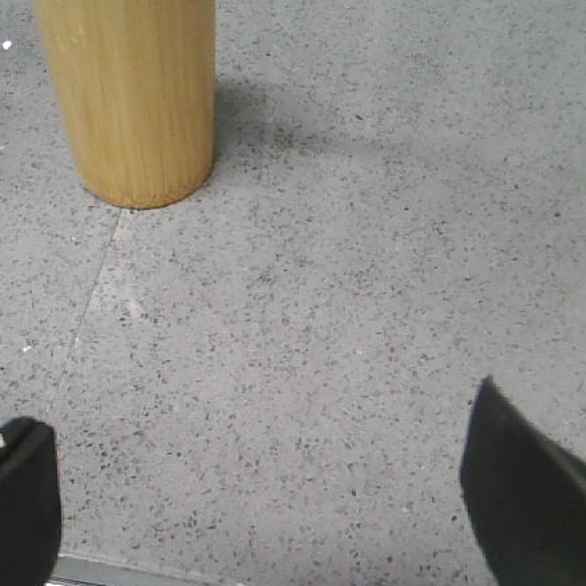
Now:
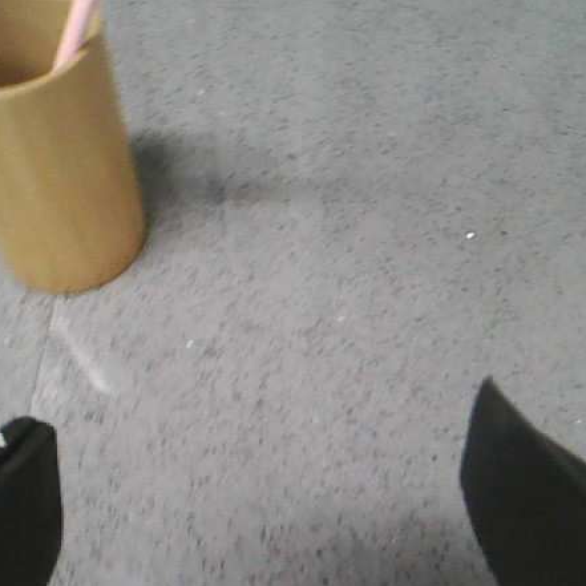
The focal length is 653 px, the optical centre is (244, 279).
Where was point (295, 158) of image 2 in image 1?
[362, 119]
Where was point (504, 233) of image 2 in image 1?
[557, 215]
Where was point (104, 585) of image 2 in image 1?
[143, 468]
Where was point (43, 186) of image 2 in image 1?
[140, 87]
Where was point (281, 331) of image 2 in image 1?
[333, 270]
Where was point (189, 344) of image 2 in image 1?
[245, 268]
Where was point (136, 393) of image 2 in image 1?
[189, 305]
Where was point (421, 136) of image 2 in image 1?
[486, 116]
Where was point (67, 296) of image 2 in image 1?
[132, 210]
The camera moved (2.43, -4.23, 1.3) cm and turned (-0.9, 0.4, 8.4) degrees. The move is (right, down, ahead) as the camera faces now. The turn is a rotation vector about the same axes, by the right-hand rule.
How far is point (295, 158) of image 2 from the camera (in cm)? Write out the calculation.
In image 1: (362, 119)
Lens distortion: small
Corrected for the turn = (362, 119) rotated by (0.9, -0.4, -8.4) degrees = (332, 93)
Shift in y = 93 - 158 = -65 px
Pixels from centre = 93 - 279 = -186 px
Depth = (focal length * move down - pixels from centre * move ahead) / shift = (653 * (-4.23) - (-186) * 1.3) / (-65) = (-2762.19 - (-241.8)) / (-65) = -2520.39 / (-65) = 38.8 cm
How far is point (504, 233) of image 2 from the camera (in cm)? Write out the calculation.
In image 1: (557, 215)
Lens distortion: small
Corrected for the turn = (557, 215) rotated by (0.9, -0.4, -8.4) degrees = (539, 160)
Shift in y = 160 - 233 = -73 px
Pixels from centre = 160 - 279 = -119 px
Depth = (focal length * move down - pixels from centre * move ahead) / shift = (653 * (-4.23) - (-119) * 1.3) / (-73) = (-2762.19 - (-154.7)) / (-73) = -2607.49 / (-73) = 35.7 cm
